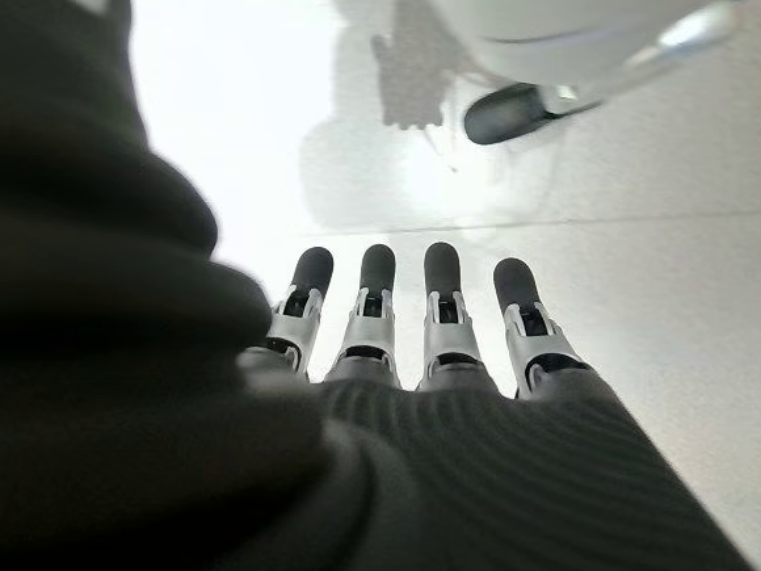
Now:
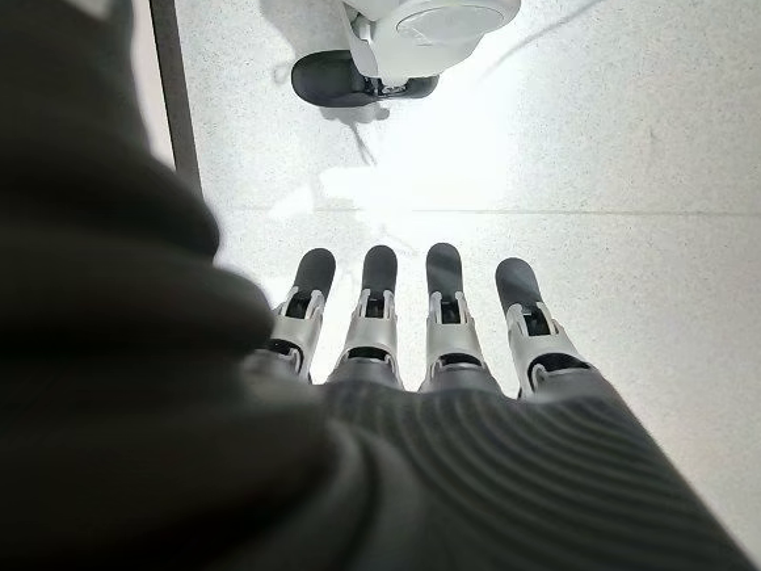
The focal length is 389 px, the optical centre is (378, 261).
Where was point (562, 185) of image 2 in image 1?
[384, 209]
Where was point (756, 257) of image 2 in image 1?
[592, 264]
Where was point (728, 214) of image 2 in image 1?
[552, 223]
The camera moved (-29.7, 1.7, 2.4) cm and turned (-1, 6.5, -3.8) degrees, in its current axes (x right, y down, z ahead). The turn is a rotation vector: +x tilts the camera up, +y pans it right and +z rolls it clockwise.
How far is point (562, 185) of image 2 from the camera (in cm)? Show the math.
In image 1: (384, 209)
Lens distortion: small
Corrected for the turn = (384, 209) rotated by (1, -6.5, 3.8) degrees = (343, 201)
Shift in x = 343 - 562 = -219 px
Pixels from centre = 343 - 378 = -35 px
Depth = (focal length * move right - pixels from centre * move ahead) / shift = (389 * (-29.7) - (-35) * 2.4) / (-219) = (-11553.3 - (-84)) / (-219) = -11469.3 / (-219) = 52.4 cm
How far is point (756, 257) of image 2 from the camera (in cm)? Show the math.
In image 1: (592, 264)
Lens distortion: small
Corrected for the turn = (592, 264) rotated by (1, -6.5, 3.8) degrees = (537, 269)
Shift in x = 537 - 756 = -219 px
Pixels from centre = 537 - 378 = 159 px
Depth = (focal length * move right - pixels from centre * move ahead) / shift = (389 * (-29.7) - 159 * 2.4) / (-219) = (-11553.3 - 381.6) / (-219) = -11934.9 / (-219) = 54.5 cm
